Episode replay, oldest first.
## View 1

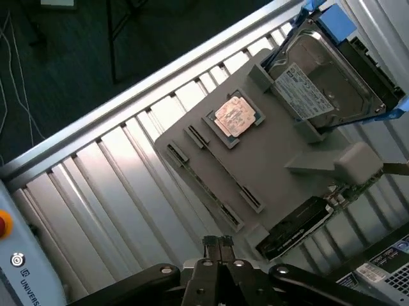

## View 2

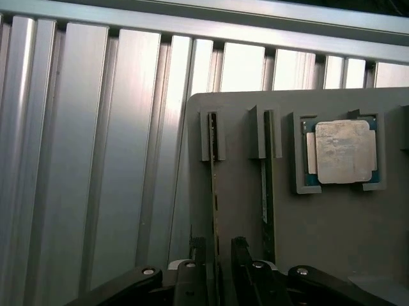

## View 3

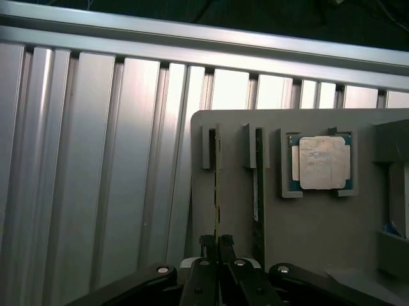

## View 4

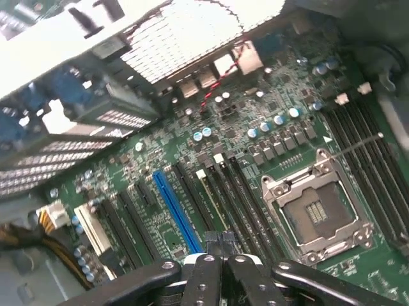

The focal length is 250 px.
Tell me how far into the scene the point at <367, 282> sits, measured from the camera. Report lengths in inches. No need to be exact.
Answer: Around 9 inches.
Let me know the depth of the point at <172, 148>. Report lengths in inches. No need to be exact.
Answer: Around 10 inches.
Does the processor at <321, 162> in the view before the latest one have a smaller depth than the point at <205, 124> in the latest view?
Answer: Yes.
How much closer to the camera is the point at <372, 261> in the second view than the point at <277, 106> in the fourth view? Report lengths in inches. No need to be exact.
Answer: 2 inches.
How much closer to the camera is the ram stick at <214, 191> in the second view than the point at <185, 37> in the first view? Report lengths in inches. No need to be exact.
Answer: 40 inches.
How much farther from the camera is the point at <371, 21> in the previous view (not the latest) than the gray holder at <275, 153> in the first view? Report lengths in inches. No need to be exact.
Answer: 30 inches.
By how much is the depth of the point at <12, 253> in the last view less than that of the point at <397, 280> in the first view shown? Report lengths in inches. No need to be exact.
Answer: 3 inches.
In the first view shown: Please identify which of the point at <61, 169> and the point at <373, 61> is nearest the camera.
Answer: The point at <373, 61>.
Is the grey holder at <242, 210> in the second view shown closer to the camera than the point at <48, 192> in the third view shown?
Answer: Yes.
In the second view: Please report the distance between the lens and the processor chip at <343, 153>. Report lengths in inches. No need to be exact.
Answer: Around 7 inches.
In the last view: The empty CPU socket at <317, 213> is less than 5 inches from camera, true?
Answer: No.
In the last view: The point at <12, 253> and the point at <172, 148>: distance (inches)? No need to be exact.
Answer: Around 6 inches.
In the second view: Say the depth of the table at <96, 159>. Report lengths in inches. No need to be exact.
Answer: Around 7 inches.
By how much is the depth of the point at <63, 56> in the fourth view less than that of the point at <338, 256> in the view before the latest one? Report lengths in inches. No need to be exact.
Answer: 5 inches.
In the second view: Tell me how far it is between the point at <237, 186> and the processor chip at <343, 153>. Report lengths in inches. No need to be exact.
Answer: Around 3 inches.
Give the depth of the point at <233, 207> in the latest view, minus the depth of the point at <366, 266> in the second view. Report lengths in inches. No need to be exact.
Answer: 2 inches.
